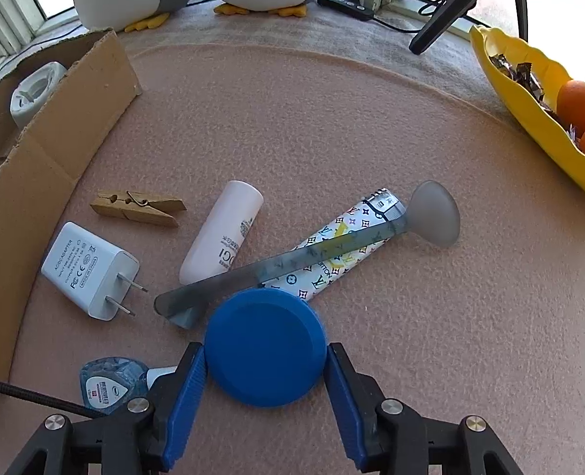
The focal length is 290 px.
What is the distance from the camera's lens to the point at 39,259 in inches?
5.19

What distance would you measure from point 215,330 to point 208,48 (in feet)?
0.80

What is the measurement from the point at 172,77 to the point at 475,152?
23.9 cm

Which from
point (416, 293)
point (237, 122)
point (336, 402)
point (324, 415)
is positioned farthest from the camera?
point (237, 122)

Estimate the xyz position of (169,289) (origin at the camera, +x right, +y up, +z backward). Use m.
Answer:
(-0.060, -0.024, -0.133)

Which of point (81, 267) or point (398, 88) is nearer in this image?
point (81, 267)

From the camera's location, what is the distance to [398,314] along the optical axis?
13.1 cm

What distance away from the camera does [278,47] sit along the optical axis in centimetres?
21.6

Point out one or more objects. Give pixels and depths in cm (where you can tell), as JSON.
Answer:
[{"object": "black tripod", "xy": [453, 10]}, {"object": "patterned tube", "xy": [345, 224], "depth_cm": 13.7}, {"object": "wooden clothespin", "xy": [136, 208], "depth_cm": 13.8}, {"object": "white charger", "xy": [89, 270], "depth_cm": 11.3}, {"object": "small blue-clear packet", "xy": [113, 383]}, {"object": "blue round disc", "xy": [265, 348], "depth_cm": 10.5}]

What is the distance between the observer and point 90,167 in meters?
0.17

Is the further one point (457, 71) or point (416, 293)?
point (457, 71)

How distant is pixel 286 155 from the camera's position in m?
0.17

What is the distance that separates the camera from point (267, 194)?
0.15 m

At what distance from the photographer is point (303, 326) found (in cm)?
10.7

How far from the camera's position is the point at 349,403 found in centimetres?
7.7

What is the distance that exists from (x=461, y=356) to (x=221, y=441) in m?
0.12

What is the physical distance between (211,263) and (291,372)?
56mm

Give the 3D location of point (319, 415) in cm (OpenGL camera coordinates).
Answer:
(1.4, -7.7, -11.1)
